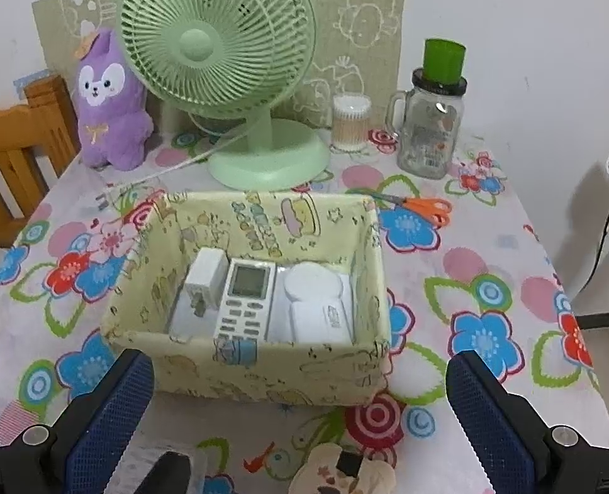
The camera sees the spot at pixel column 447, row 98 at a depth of 423 millimetres.
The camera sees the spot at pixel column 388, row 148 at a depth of 565 millimetres.
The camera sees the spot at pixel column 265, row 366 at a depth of 238 millimetres.
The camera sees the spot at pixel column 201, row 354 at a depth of 230 millimetres.
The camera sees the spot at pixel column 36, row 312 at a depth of 356 millimetres.
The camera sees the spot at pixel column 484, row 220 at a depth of 451 millimetres.
